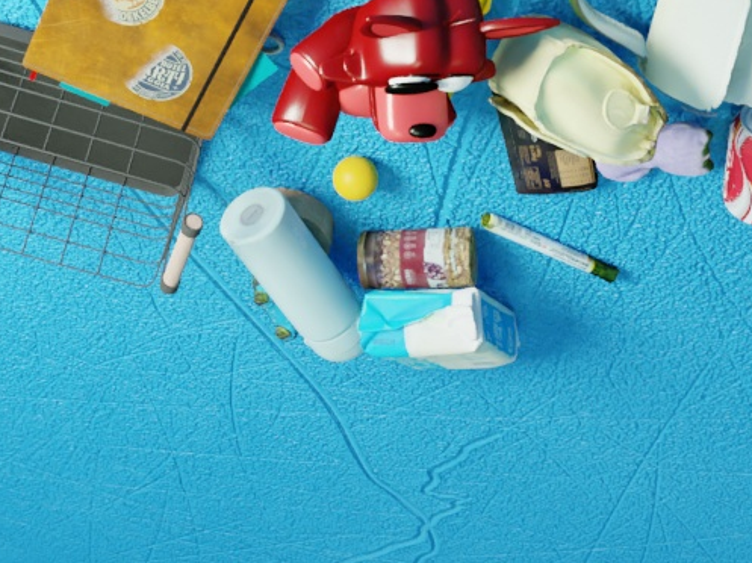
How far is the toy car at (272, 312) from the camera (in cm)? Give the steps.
Edges: (252, 280), (295, 337)
True span across the line of sight ≈ 7.1 cm
Span in pixels = √((295 − 252)² + (337 − 280)²) = 71 px
Focal length ≈ 1390 px
Distance = focal length × true span ÷ span in pixels = 1390 × 7.1 ÷ 71 = 139.0 cm
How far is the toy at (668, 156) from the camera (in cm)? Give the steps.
Edges: (596, 163), (710, 154)
True span across the line of sight ≈ 9.6 cm
Span in pixels = √((710 − 596)² + (163 − 154)²) = 114 px
Distance = focal length × true span ÷ span in pixels = 1390 × 9.6 ÷ 114 = 117.1 cm
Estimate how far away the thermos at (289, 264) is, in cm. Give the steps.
Edges: (247, 190), (343, 361)
True span across the line of sight ≈ 18.2 cm
Span in pixels = √((343 − 247)² + (361 − 190)²) = 196 px
Distance = focal length × true span ÷ span in pixels = 1390 × 18.2 ÷ 196 = 129.1 cm
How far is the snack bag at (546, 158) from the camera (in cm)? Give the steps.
Edges: (500, 129), (598, 182)
True span across the line of sight ≈ 9.3 cm
Span in pixels = √((598 − 500)² + (182 − 129)²) = 111 px
Distance = focal length × true span ÷ span in pixels = 1390 × 9.3 ÷ 111 = 116.5 cm
